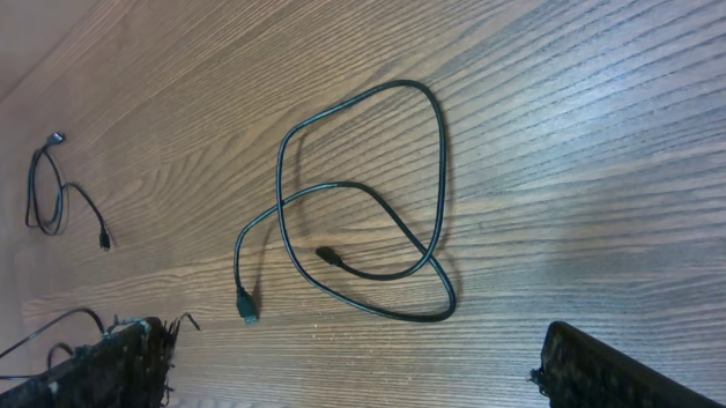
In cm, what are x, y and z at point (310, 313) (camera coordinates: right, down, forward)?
(-5.0, 10.4, 35.5)

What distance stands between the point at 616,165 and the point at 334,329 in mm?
255

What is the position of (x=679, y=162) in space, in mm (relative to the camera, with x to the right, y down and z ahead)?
(181, -24, 213)

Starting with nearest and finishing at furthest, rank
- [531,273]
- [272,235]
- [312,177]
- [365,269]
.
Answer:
[531,273] < [365,269] < [312,177] < [272,235]

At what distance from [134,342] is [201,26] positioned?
0.416 m

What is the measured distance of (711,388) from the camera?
0.213 meters

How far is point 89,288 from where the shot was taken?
0.568m

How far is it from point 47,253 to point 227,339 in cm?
45.1

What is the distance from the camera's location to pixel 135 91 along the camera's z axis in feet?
1.556

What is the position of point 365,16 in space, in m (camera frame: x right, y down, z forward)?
(0.002, -0.154, 0.306)

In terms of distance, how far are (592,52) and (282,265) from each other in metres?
0.303

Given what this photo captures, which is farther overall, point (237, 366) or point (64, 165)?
point (64, 165)

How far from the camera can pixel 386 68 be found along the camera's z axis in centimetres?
29.9

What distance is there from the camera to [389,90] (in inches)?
11.79

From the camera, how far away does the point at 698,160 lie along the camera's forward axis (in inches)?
8.22

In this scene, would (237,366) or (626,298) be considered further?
(237,366)

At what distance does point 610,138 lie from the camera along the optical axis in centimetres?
22.8

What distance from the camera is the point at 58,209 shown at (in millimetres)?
605

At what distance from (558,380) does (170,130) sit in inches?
18.45

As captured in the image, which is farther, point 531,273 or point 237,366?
point 237,366

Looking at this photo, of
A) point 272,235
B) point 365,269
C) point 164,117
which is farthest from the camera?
point 164,117

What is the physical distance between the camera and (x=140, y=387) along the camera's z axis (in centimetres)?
8.2

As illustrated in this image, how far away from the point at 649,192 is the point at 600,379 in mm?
196
